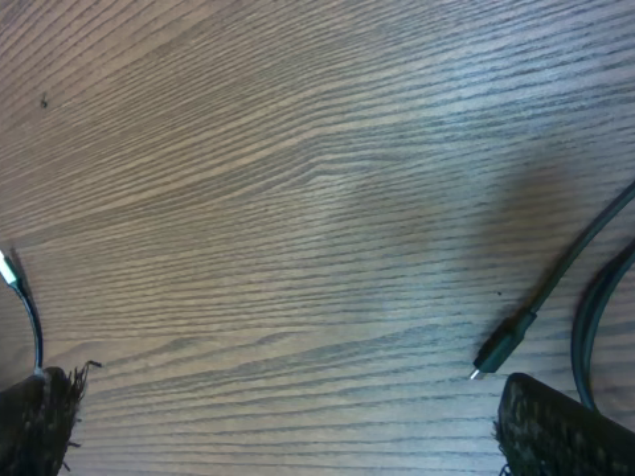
between pixel (459, 132) and pixel (230, 388) which is further from camera
pixel (230, 388)

between pixel (203, 189) and pixel (417, 299) which is further from camera
pixel (203, 189)

between pixel (498, 274) and pixel (512, 450) which is further from camera
pixel (498, 274)

